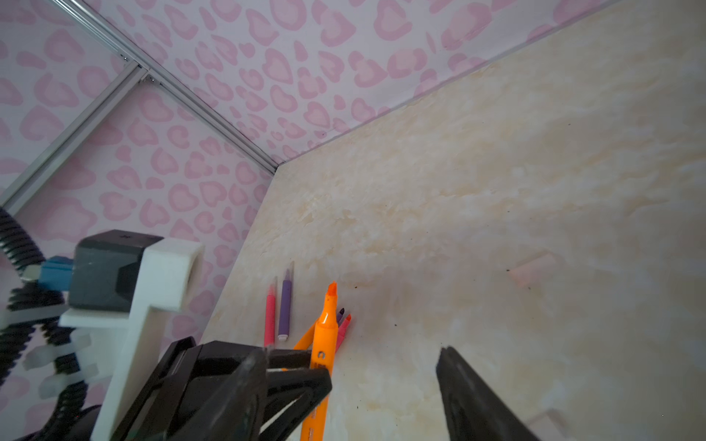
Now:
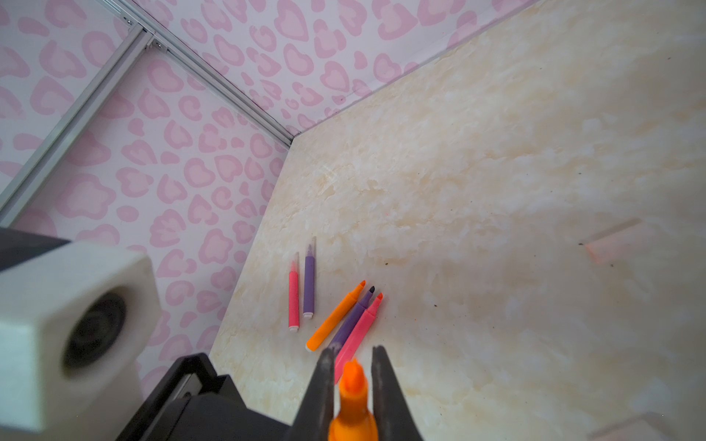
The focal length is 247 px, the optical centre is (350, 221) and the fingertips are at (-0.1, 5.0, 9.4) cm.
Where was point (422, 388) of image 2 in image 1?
[382, 402]
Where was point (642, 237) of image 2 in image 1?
[549, 265]
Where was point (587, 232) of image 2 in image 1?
[513, 260]
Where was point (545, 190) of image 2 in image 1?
[483, 224]
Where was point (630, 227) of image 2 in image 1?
[542, 257]
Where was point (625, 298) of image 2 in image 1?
[537, 315]
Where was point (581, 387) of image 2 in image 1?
[505, 391]
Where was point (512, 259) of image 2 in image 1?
[457, 283]
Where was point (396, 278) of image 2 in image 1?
[363, 300]
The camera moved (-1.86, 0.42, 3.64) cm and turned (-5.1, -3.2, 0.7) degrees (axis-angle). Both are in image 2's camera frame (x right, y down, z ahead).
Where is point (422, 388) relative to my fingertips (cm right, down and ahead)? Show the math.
Same point in image 1: (382, 402)
Lens distortion: small
Without the rotation = (382, 402) rotated by (5.1, 3.2, -0.7) degrees = (396, 371)
Parallax in x = 396 - 422 = -26 px
Pixels from centre = 396 - 350 = 46 px
Depth = (focal length * move right - pixels from centre * move ahead) / parallax = (247 * (-1.86) - 46 * 3.64) / (-26) = (-459.42 - 167.44) / (-26) = -626.86 / (-26) = 24.1 cm
Right of the camera: about 7.0 cm
Down from the camera: about 15.3 cm
From the fingertips = (right, down, depth) - fingertips = (7.0, 15.3, 24.1) - (-0.1, 5.0, 9.4) = (7.1, 10.3, 14.7) cm
Would the fingertips close on that exact spot? no
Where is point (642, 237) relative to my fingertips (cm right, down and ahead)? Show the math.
Same point in image 1: (549, 265)
Lens distortion: small
Without the rotation = (549, 265) rotated by (5.1, 3.2, -0.7) degrees = (571, 242)
Parallax in x = 571 - 642 = -71 px
Pixels from centre = 571 - 350 = 221 px
Depth = (focal length * move right - pixels from centre * move ahead) / parallax = (247 * (-1.86) - 221 * 3.64) / (-71) = (-459.42 - 804.44) / (-71) = -1263.86 / (-71) = 17.8 cm
Right of the camera = (x - centre x) * depth / focal length = (642 - 350) * 17.8 / 247 = 21.0 cm
Down from the camera = (y - centre y) * depth / focal length = (237 - 221) * 17.8 / 247 = 1.2 cm
From the fingertips = (right, down, depth) - fingertips = (21.0, 1.2, 17.8) - (-0.1, 5.0, 9.4) = (21.1, -3.8, 8.4) cm
Would the fingertips close on that exact spot? no
